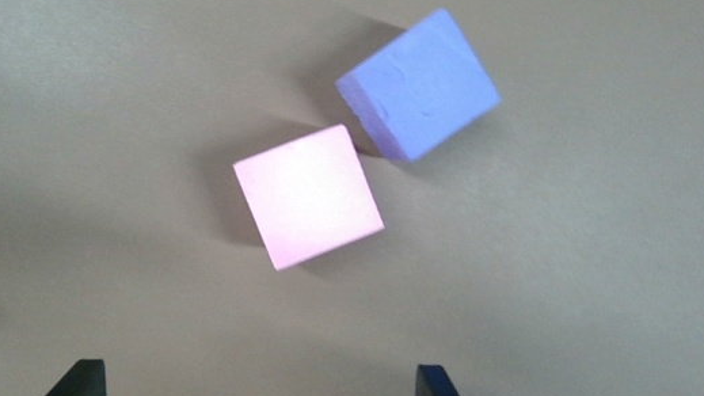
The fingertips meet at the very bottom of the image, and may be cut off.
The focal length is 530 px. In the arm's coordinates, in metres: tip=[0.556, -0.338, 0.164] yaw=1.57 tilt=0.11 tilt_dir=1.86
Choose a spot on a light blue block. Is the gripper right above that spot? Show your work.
Light blue block: at (423, 84)
Going straight down, the gripper lands at: (251, 274)
Error right in the image ≈ 0.091 m
Error up in the image ≈ 0.110 m
Image right, in the arm's axes = (cos(yaw), sin(yaw)) = (cos(1.57), sin(1.57)) = (0.001, 1.000)
Image up, in the arm's axes = (-sin(yaw), cos(yaw)) = (-1.000, 0.001)
Move = error right × image right + error up × image up = 0.091 × (0.001, 1.000) + 0.110 × (-1.000, 0.001) = (-0.110, 0.091) m
Goal = tip + move = (0.556, -0.338) + (-0.110, 0.091) = (0.446, -0.247) m
Distance to move = √((-0.110)² + 0.091²) = 0.143 m
Lined up (within 0.02 m)? 0.143 ≥ 0.02, so no
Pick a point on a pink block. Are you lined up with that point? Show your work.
Pink block: at (307, 191)
Going straight down, the gripper lands at: (251, 274)
Error right in the image ≈ 0.029 m
Error up in the image ≈ 0.055 m
Image right, in the arm's axes = (cos(yaw), sin(yaw)) = (cos(1.57), sin(1.57)) = (0.001, 1.000)
Image up, in the arm's axes = (-sin(yaw), cos(yaw)) = (-1.000, 0.001)
Move = error right × image right + error up × image up = 0.029 × (0.001, 1.000) + 0.055 × (-1.000, 0.001) = (-0.055, 0.029) m
Goal = tip + move = (0.556, -0.338) + (-0.055, 0.029) = (0.501, -0.309) m
Distance to move = √((-0.055)² + 0.029²) = 0.062 m
Lined up (within 0.02 m)? 0.062 ≥ 0.02, so no
